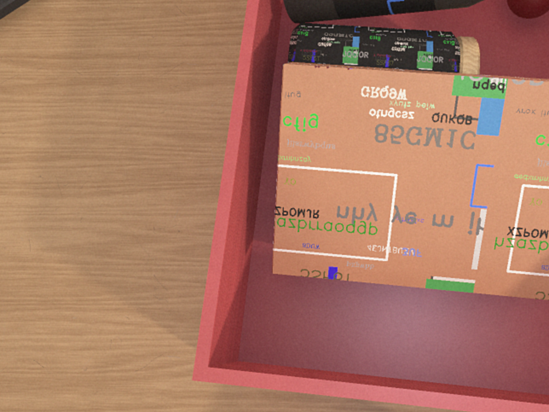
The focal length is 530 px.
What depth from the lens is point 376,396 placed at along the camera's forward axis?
305mm

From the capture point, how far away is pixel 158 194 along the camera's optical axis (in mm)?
475

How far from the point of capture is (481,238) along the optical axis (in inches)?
14.49

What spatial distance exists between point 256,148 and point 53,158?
0.198m

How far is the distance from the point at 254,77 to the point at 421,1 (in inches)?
5.34

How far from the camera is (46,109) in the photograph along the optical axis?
19.89 inches

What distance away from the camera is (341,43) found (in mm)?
407

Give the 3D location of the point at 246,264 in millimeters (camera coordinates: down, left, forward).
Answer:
(47, 22, 431)

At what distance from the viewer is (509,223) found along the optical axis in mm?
363

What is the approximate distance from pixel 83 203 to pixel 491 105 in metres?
0.347

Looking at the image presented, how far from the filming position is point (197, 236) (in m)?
0.462

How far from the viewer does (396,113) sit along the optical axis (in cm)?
35.2

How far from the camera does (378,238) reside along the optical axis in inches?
14.88

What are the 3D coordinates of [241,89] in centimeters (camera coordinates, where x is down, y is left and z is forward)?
(-8.0, 2.2, 36.1)

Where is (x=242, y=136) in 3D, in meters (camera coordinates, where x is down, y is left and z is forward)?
(-0.047, 0.022, 0.362)

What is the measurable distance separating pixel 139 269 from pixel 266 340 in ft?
0.407

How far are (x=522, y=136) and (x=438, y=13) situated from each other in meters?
0.202

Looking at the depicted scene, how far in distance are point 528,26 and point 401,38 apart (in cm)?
16.3
